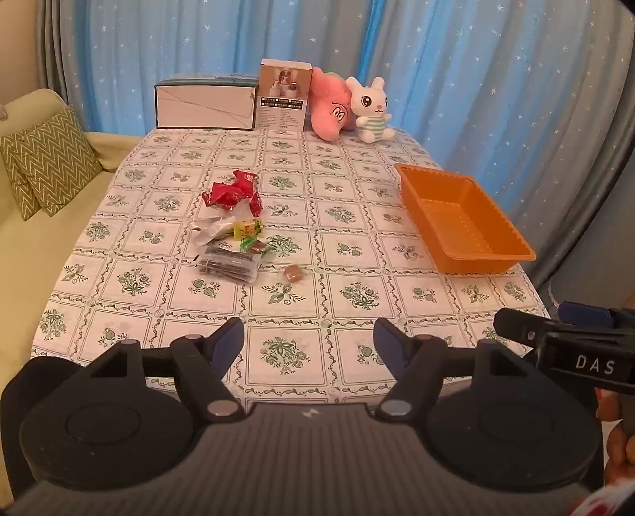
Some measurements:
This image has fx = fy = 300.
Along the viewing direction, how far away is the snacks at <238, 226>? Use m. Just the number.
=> 0.420
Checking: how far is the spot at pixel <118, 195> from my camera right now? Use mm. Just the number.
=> 460
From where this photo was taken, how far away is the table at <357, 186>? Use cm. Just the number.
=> 59.6
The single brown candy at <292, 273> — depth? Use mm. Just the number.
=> 389
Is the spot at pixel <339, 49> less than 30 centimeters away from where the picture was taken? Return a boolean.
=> false
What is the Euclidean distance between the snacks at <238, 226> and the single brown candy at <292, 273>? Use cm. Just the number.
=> 10.7
